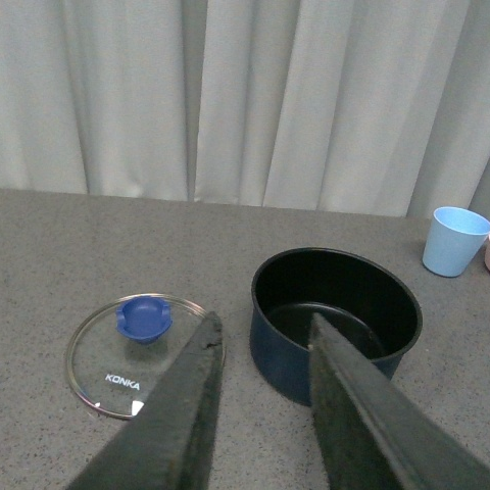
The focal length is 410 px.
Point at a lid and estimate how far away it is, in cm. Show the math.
Pixel: (114, 370)
Edges: (85, 402), (161, 294)
Size in pixels = √((161 − 85)² + (402 − 294)²) = 132 px
Real size ≈ 12.6 cm
Distance = focal length × real size ÷ size in pixels = 410 × 12.6 ÷ 132 = 39.1 cm
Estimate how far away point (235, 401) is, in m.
0.397
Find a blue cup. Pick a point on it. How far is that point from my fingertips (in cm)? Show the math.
Where the fingertips would meet: pixel (263, 325), depth ≈ 10.2 cm
Blue cup: pixel (454, 247), depth ≈ 56.0 cm
Ahead = object depth − fingertip depth = 56.0 − 10.2 = 45.8 cm
Right of the fingertips ≈ 31.2 cm
Down from the fingertips ≈ -2.4 cm
Distance = √(ahead² + right² + down²) = √(45.8² + 31.2² + (-2.4)²) = 55.5 cm
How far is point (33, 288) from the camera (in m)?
0.518
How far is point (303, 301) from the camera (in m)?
0.509
